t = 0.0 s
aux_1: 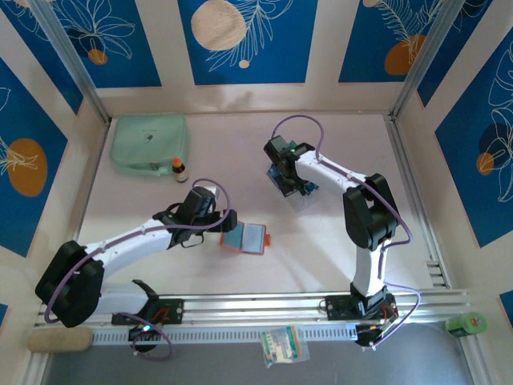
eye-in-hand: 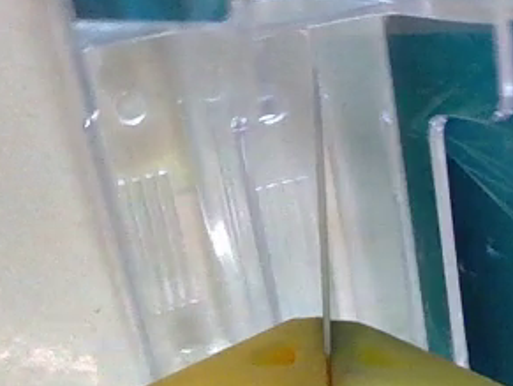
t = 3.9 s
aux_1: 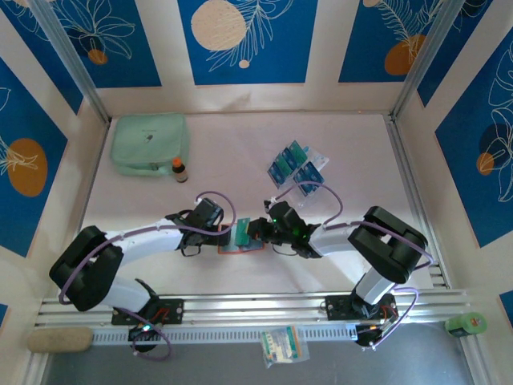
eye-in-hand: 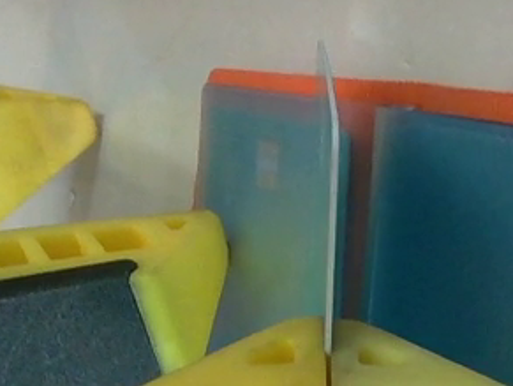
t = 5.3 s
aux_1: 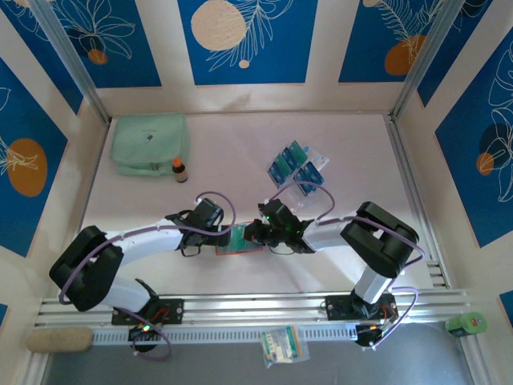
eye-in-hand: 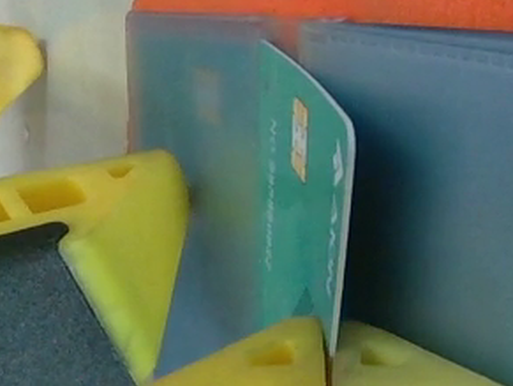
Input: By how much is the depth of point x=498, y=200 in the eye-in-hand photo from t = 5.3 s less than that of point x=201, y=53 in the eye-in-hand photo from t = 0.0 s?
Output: 0.063 m.
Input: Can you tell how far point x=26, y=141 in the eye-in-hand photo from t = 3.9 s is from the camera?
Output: 0.237 m.
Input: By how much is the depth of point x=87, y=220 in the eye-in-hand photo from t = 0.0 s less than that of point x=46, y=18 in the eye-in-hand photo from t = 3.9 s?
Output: 0.139 m.
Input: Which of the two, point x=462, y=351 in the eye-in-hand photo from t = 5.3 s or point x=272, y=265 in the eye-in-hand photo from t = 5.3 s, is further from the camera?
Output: Point x=272, y=265 in the eye-in-hand photo from t = 5.3 s.
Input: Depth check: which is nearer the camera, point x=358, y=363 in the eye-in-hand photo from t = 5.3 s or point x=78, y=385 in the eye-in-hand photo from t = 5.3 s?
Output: Point x=358, y=363 in the eye-in-hand photo from t = 5.3 s.
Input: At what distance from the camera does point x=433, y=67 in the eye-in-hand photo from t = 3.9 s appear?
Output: 0.123 m.
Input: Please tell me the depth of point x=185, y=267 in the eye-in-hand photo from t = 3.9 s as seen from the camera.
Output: 0.146 m.
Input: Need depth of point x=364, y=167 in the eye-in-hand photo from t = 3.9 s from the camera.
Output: 0.135 m.
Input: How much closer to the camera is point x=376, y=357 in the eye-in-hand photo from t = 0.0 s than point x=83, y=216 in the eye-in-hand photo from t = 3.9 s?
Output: 0.180 m.
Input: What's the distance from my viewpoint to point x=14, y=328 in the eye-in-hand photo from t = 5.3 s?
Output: 0.108 m.
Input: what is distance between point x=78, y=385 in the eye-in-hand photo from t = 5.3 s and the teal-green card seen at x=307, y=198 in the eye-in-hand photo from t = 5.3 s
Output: 0.050 m.
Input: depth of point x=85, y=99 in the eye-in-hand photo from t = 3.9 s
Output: 0.257 m.
